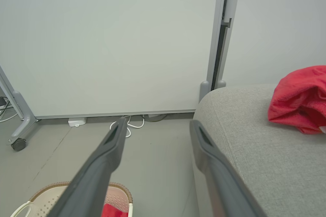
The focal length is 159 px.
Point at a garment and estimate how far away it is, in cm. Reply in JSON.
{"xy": [316, 97], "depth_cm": 24.1}
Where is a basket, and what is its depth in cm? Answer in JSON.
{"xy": [37, 204], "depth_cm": 42.5}
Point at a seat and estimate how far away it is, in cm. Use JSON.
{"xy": [278, 168], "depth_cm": 23.3}
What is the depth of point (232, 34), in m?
0.630
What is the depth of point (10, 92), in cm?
79.5
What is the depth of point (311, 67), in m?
0.259
